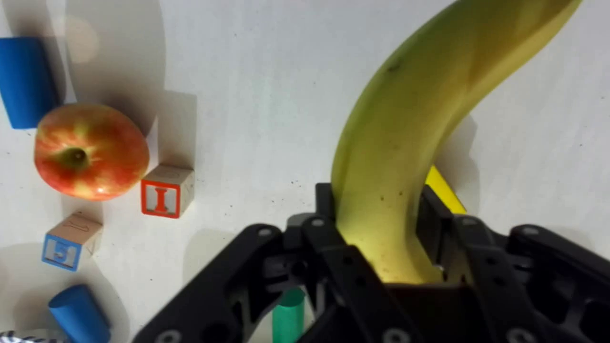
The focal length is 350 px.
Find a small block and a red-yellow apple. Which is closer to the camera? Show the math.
Small block: pixel (168, 184), depth ≈ 25.7 cm
Red-yellow apple: pixel (89, 149), depth ≈ 22.3 cm
Compare the depths: 22.3 < 25.7
Closer to the camera: red-yellow apple
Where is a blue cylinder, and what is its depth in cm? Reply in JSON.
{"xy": [28, 91], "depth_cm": 24.1}
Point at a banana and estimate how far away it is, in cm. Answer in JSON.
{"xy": [486, 35], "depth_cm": 12.6}
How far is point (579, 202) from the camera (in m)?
0.289
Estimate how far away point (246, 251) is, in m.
0.109
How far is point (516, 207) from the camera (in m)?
0.292
